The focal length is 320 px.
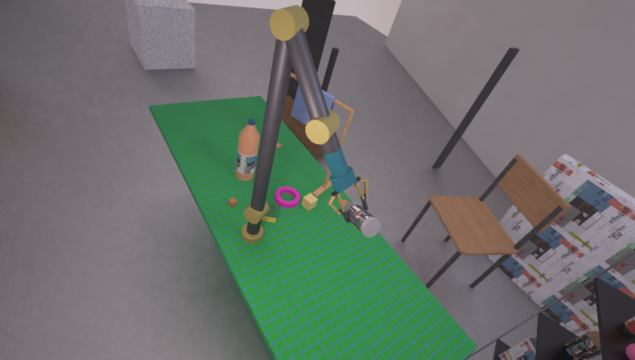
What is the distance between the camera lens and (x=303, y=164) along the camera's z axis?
169.6cm

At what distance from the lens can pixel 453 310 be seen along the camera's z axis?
77.92 inches

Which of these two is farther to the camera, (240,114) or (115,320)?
(240,114)

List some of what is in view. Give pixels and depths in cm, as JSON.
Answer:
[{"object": "cube", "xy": [309, 202], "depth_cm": 143.3}, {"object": "bottle", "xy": [362, 219], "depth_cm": 91.8}]

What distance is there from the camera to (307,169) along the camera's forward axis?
1.68 metres

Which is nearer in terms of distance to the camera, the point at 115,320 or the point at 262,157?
the point at 262,157

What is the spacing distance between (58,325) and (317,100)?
1.56 metres

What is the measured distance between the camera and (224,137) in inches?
66.64

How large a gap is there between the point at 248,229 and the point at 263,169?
12.55 inches

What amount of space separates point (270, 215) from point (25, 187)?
160.8 centimetres

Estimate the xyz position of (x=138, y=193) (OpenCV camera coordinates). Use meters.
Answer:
(-1.152, 0.084, 2.025)

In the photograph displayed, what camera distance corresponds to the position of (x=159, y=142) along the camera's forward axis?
240.8 centimetres

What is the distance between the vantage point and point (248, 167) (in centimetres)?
144.5

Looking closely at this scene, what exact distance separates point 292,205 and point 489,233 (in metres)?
1.25

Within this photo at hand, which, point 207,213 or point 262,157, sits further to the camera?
point 207,213

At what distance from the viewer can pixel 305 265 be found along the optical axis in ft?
4.08

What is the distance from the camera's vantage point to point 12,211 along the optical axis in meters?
1.73

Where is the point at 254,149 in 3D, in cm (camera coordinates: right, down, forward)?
(-27.8, -13.3, 138.7)
